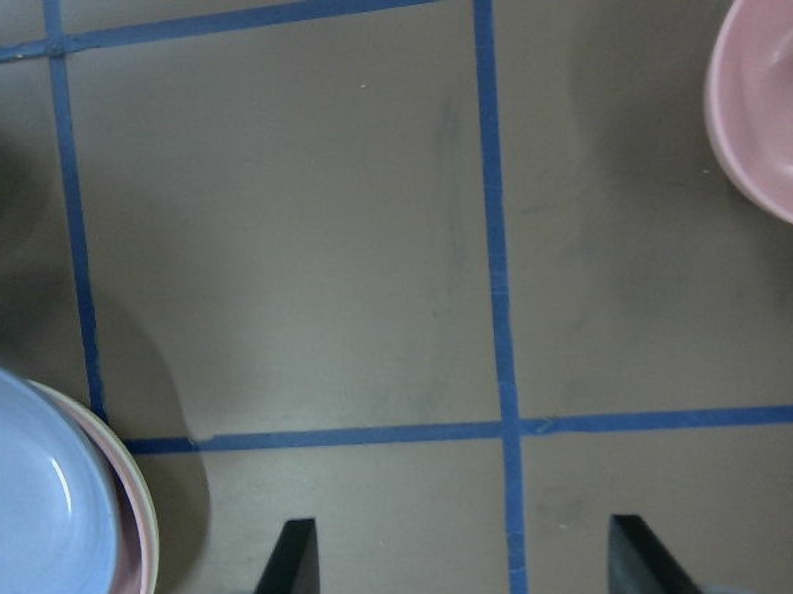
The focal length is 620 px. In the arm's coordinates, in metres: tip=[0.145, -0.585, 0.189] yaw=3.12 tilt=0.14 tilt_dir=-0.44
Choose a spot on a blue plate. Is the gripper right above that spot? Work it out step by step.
Blue plate: pixel (52, 513)
Spot straight below the gripper: (480, 411)
Gap right in the picture ≈ -0.265 m
Gap up in the picture ≈ -0.067 m
Picture right, in the arm's axes = (cos(yaw), sin(yaw)) = (cos(3.12), sin(3.12)) = (-1.000, 0.022)
Picture up, in the arm's axes = (-sin(yaw), cos(yaw)) = (-0.022, -1.000)
Move = gap right × picture right + gap up × picture up = -0.265 × (-1.000, 0.022) + (-0.067) × (-0.022, -1.000) = (0.266, 0.061) m
Target = tip + move = (0.145, -0.585) + (0.266, 0.061) = (0.411, -0.524) m
Distance to move = √(0.266² + 0.061²) = 0.273 m
Lined up (within 0.02 m)? 0.273 ≥ 0.02, so no
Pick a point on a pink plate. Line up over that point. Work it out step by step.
Pink plate: pixel (773, 87)
Spot straight below the gripper: (480, 411)
Gap right in the picture ≈ 0.147 m
Gap up in the picture ≈ 0.168 m
Picture right, in the arm's axes = (cos(yaw), sin(yaw)) = (cos(3.12), sin(3.12)) = (-1.000, 0.022)
Picture up, in the arm's axes = (-sin(yaw), cos(yaw)) = (-0.022, -1.000)
Move = gap right × picture right + gap up × picture up = 0.147 × (-1.000, 0.022) + 0.168 × (-0.022, -1.000) = (-0.151, -0.165) m
Target = tip + move = (0.145, -0.585) + (-0.151, -0.165) = (-0.006, -0.750) m
Distance to move = √((-0.151)² + (-0.165)²) = 0.224 m
Lined up before the move (within 0.02 m)? 0.224 ≥ 0.02, so no
